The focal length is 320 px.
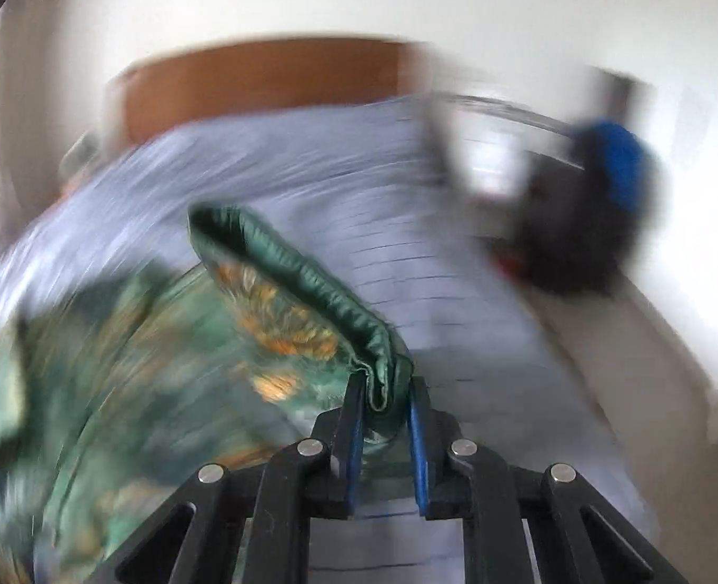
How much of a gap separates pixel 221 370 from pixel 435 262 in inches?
15.34

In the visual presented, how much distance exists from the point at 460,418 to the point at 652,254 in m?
1.792

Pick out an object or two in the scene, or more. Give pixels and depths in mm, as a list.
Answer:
- dark bag (580, 214): 1162 mm

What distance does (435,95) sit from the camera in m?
1.560

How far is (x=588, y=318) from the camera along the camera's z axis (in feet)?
4.227

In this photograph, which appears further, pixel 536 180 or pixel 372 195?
pixel 536 180

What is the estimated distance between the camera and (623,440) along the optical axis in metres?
0.789

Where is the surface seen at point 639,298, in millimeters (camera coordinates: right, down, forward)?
(1614, 25, 1356)

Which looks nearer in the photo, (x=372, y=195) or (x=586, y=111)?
(x=372, y=195)

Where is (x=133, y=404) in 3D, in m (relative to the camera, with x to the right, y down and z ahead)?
(-0.254, 0.121, 0.282)

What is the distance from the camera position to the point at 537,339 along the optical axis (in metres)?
0.415

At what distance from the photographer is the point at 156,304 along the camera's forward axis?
42.0cm

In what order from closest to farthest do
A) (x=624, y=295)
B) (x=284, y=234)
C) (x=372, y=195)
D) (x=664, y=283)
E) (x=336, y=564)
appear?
1. (x=336, y=564)
2. (x=284, y=234)
3. (x=372, y=195)
4. (x=664, y=283)
5. (x=624, y=295)

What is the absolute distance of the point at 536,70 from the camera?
1.397 metres

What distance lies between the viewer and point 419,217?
716 mm

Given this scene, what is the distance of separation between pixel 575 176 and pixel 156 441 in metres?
1.539

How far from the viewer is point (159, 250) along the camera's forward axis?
0.592m

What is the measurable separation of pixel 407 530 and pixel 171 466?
22.2 centimetres
